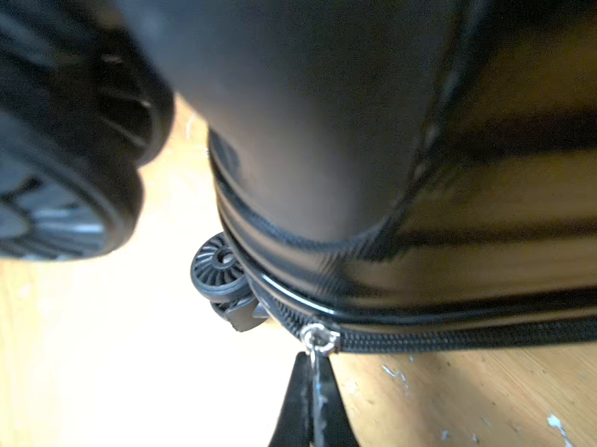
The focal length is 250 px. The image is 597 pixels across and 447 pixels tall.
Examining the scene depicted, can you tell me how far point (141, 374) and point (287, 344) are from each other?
0.108m

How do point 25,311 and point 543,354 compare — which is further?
point 25,311

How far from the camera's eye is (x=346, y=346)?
0.096 m

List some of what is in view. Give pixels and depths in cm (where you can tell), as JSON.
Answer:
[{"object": "zip track", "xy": [484, 336]}, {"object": "wheel", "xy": [218, 267], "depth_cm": 15.3}]

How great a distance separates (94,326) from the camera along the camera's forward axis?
0.676 feet

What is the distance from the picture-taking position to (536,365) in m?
0.159

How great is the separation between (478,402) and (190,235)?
0.248 metres

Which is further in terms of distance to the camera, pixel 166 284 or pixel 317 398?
pixel 166 284

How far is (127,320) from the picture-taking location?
0.205 m

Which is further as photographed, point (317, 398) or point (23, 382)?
point (23, 382)

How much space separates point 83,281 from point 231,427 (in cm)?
18.2

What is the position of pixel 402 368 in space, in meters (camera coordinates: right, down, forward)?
(0.069, 0.089, 0.165)

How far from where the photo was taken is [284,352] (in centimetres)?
17.8

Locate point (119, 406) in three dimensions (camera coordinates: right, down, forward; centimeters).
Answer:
(-12.4, 11.8, 17.4)

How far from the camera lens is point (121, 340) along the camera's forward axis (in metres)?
0.197

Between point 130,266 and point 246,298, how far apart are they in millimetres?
145

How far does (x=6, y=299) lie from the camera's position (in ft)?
0.745

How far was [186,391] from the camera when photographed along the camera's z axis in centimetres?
17.4
